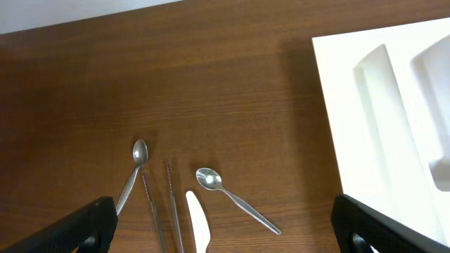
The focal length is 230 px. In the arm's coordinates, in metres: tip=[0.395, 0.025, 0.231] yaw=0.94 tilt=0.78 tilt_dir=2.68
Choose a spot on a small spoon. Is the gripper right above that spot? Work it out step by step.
Small spoon: pixel (139, 148)
Where the gripper would land: (254, 203)
Offset right in the picture ≈ -0.174 m
Offset up in the picture ≈ 0.079 m
Picture right, in the arm's axes = (cos(yaw), sin(yaw)) = (cos(0.94), sin(0.94)) = (0.590, 0.808)
Picture up, in the arm's axes = (-sin(yaw), cos(yaw)) = (-0.808, 0.590)
Move = offset right * picture right + offset up * picture up = -0.174 * (0.590, 0.808) + 0.079 * (-0.808, 0.590) = (-0.166, -0.094) m
New position = tip + move = (0.395, 0.025) + (-0.166, -0.094) = (0.229, -0.069) m
Length of the move = sqrt((-0.166)^2 + (-0.094)^2) = 0.191 m
Lined up (within 0.02 m)? 0.191 >= 0.02, so no
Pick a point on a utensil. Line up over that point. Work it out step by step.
Utensil: pixel (208, 178)
Where the gripper would land: (254, 203)
Offset right in the picture ≈ -0.065 m
Offset up in the picture ≈ 0.034 m
Picture right, in the arm's axes = (cos(yaw), sin(yaw)) = (cos(0.94), sin(0.94)) = (0.590, 0.808)
Picture up, in the arm's axes = (-sin(yaw), cos(yaw)) = (-0.808, 0.590)
Move = offset right * picture right + offset up * picture up = -0.065 * (0.590, 0.808) + 0.034 * (-0.808, 0.590) = (-0.066, -0.032) m
New position = tip + move = (0.395, 0.025) + (-0.066, -0.032) = (0.329, -0.007) m
Length of the move = sqrt((-0.066)^2 + (-0.032)^2) = 0.073 m
Lined up already (within 0.02 m)? 0.073 >= 0.02, so no
